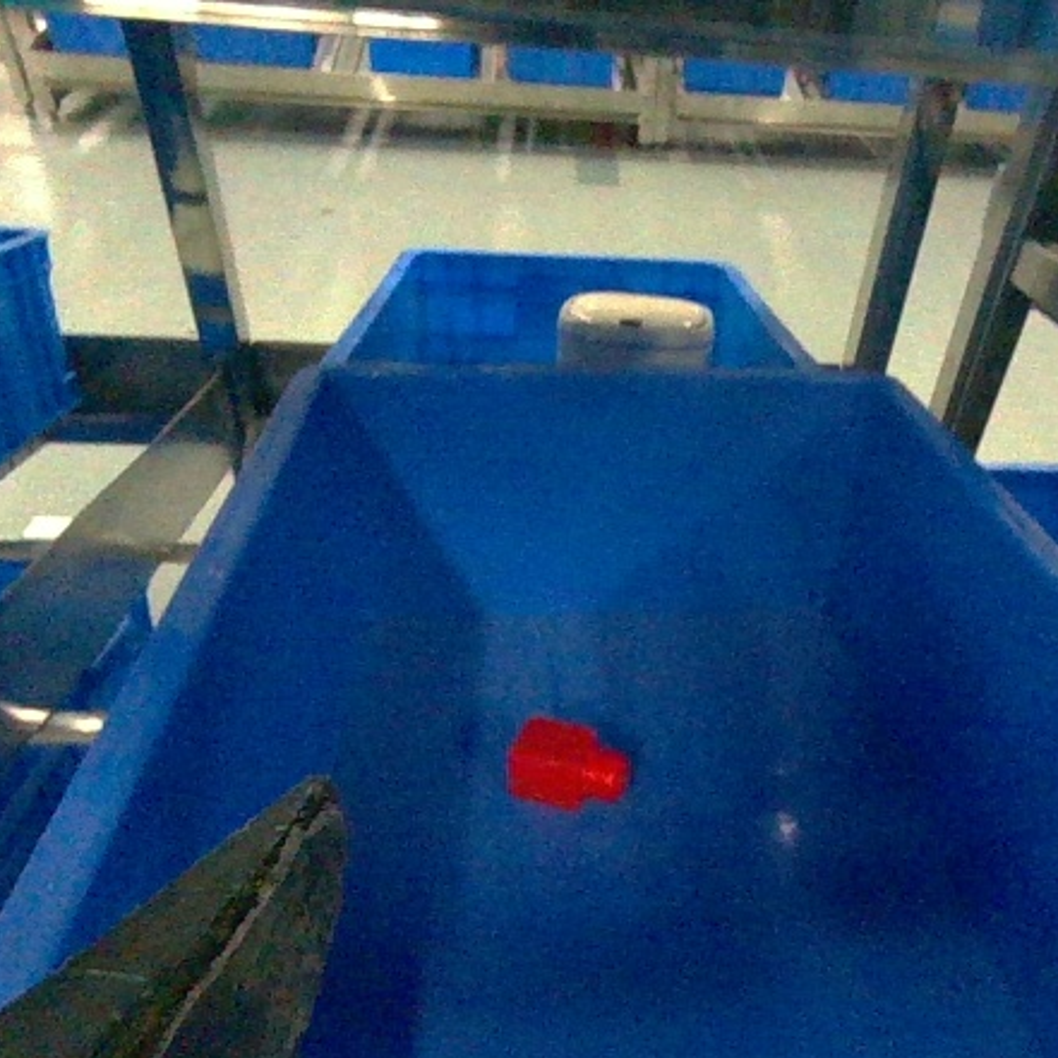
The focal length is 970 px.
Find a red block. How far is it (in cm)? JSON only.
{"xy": [564, 761], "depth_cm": 48.9}
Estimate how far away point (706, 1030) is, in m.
0.41
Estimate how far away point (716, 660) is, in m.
0.62
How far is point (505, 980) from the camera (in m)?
0.42
